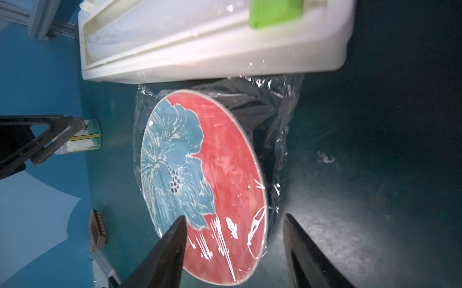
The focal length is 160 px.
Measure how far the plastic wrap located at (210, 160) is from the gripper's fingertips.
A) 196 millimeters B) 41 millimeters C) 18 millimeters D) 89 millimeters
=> D
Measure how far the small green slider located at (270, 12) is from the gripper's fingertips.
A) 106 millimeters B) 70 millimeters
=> A
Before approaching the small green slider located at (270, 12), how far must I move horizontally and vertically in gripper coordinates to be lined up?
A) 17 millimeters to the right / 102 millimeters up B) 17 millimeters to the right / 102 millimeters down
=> A
